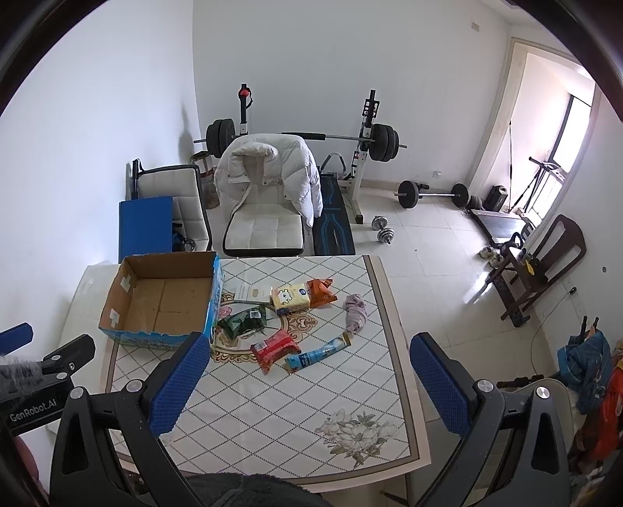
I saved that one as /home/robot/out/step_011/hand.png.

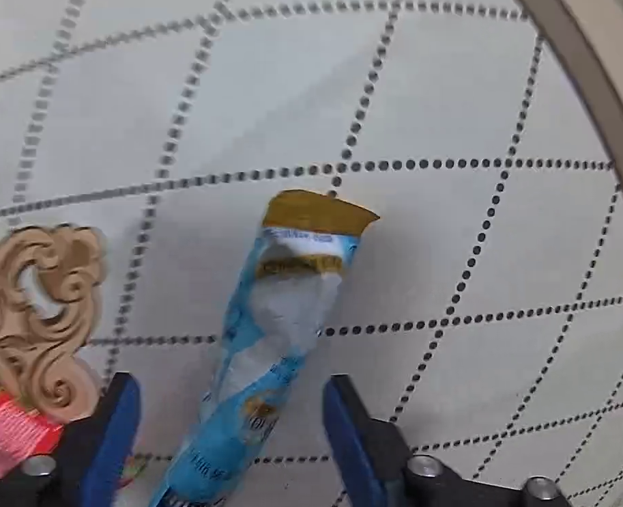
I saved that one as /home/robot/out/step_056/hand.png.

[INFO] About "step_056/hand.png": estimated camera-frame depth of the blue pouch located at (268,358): 132mm
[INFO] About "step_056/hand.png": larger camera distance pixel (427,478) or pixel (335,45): Pixel (335,45)
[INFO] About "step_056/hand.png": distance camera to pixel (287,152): 139mm
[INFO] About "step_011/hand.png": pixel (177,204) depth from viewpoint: 1035mm
